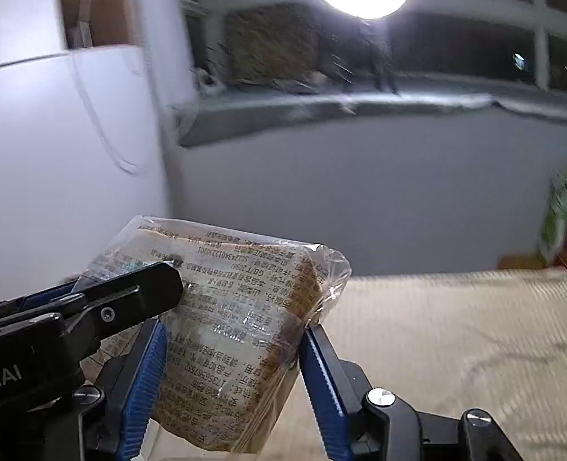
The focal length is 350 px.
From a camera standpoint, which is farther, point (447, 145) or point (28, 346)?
point (447, 145)

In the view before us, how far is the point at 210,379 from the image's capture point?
10.5 cm

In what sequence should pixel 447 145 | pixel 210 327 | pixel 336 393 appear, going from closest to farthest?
pixel 336 393, pixel 210 327, pixel 447 145

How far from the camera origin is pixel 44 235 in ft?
1.441

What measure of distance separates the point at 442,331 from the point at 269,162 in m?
0.601

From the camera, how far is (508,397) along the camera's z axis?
281 mm

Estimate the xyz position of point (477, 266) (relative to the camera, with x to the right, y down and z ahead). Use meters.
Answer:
(0.595, 0.103, 0.937)

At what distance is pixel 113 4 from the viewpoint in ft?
2.133

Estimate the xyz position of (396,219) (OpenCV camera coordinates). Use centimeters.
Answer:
(30.3, -3.0, 89.5)

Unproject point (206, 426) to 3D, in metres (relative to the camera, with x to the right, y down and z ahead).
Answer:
(-0.023, 0.063, 0.097)

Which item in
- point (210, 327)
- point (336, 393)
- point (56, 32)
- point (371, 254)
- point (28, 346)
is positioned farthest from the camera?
point (371, 254)

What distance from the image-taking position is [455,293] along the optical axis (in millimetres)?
438

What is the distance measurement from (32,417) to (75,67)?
0.631 meters

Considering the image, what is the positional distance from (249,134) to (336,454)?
0.816 metres

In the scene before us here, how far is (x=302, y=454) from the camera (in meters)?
0.265

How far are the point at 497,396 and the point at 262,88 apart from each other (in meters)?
1.075

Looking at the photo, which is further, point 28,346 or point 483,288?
point 483,288

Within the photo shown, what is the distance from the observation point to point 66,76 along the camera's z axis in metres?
0.467

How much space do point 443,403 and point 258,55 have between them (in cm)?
139.9

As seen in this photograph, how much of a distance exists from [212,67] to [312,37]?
441mm

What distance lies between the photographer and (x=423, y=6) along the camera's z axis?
47.49 inches

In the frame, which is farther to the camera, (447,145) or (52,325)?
(447,145)

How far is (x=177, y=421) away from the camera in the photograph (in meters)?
0.100
